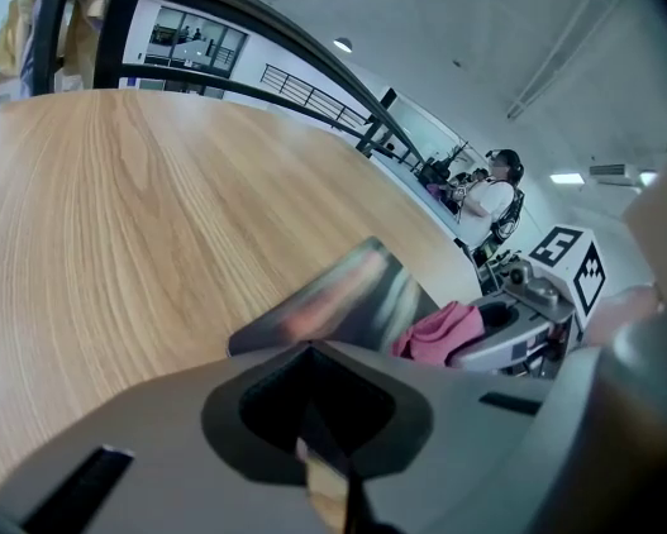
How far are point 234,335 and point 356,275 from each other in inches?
4.99

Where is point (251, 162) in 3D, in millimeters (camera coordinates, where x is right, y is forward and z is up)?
(-99, 198, 128)

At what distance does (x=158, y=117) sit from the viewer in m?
0.139

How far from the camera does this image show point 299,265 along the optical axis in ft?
0.498

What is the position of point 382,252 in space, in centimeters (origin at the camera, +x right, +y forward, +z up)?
(6.7, 25.7, 1.9)

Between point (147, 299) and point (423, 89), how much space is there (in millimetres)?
5688

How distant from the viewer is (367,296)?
0.594ft

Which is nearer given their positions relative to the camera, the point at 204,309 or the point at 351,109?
the point at 204,309

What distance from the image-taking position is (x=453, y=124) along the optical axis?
136.11 inches

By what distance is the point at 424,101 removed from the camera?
347.5 cm

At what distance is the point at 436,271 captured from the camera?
1.140 ft

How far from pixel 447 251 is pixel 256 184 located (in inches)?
20.75

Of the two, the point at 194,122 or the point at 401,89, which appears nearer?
the point at 194,122

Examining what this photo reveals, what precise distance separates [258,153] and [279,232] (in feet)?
0.501

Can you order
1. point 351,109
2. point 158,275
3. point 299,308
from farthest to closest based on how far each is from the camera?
point 351,109 → point 299,308 → point 158,275

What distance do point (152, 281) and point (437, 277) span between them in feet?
1.254

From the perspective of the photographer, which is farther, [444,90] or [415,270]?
[444,90]

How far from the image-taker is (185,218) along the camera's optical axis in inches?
4.22

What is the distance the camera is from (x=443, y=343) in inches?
5.93

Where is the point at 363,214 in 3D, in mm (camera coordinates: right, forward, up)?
(50, 300, 84)

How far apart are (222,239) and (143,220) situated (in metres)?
0.056

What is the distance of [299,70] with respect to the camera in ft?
12.670

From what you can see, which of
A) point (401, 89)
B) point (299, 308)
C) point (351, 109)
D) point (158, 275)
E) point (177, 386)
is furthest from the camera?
point (351, 109)
